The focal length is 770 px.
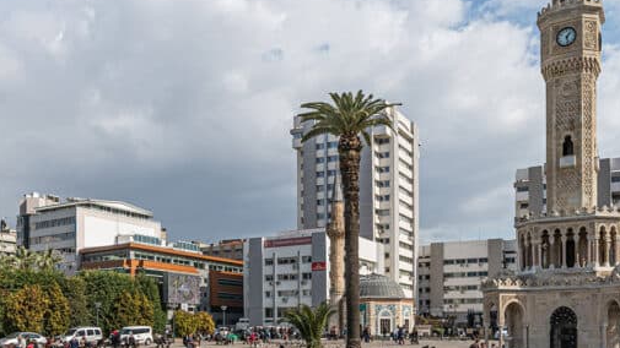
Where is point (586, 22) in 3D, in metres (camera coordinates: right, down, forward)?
(13.78, -7.61, 37.17)

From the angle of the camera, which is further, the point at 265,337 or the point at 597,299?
the point at 265,337

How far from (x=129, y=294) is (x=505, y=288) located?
48.8 meters

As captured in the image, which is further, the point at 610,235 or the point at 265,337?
the point at 265,337

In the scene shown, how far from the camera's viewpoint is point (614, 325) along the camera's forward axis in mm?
33765

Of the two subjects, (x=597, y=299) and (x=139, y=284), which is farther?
(x=139, y=284)

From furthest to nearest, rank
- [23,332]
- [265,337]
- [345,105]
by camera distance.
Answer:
[265,337]
[23,332]
[345,105]

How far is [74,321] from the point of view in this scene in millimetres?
71185

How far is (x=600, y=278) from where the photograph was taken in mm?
34258

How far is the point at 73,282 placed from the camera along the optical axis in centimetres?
7194

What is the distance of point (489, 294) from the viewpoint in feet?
122

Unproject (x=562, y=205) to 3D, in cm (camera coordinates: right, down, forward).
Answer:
(1243, 155, 3674)

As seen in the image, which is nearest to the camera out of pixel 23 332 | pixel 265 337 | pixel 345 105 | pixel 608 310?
pixel 608 310

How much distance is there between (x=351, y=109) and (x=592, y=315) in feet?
51.9

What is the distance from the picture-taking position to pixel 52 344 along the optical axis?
165 feet

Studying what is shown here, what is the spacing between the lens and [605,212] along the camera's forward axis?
3489cm

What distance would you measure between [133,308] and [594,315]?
5219 centimetres

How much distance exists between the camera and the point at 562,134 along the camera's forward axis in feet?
122

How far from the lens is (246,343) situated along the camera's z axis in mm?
72908

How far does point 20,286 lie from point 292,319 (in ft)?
126

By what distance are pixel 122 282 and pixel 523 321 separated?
4968 centimetres

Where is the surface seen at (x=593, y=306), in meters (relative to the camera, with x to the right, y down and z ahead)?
(13.11, 6.19, 34.33)

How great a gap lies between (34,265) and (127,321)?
14.2 metres
